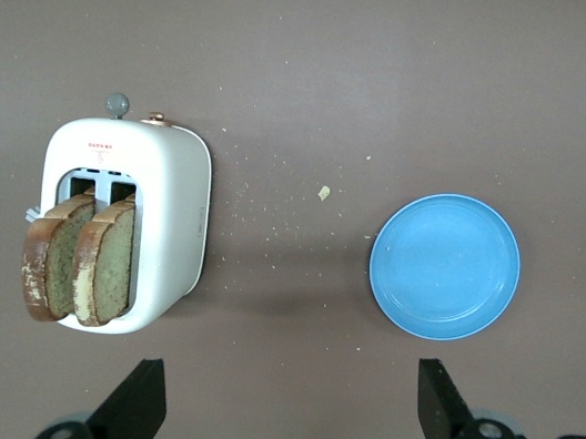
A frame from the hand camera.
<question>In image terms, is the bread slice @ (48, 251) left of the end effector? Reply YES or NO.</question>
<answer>YES</answer>
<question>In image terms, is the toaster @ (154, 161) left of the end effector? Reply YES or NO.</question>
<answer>YES</answer>
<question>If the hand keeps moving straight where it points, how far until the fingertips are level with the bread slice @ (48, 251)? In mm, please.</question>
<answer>Roughly 199 millimeters ahead of the tips.</answer>
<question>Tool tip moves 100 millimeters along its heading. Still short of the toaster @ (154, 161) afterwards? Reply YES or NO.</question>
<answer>YES</answer>
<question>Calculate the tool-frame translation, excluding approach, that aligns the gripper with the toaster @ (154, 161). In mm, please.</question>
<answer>Go 152 millimeters left and 83 millimeters up.</answer>
